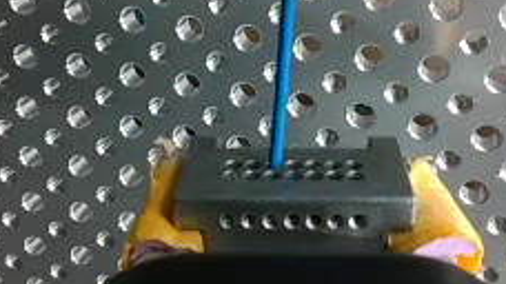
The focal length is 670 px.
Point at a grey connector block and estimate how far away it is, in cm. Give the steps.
Pixel: (327, 205)
Endpoints: (176, 195), (413, 195)
Span in pixels = 413 - 176 = 237 px
Physical span ≈ 4.0 cm
Distance from the camera = focal length * physical span / span in pixels = 670 * 4.0 / 237 = 11.3 cm
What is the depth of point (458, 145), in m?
0.21
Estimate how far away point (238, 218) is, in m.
0.12
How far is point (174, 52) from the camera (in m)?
0.23
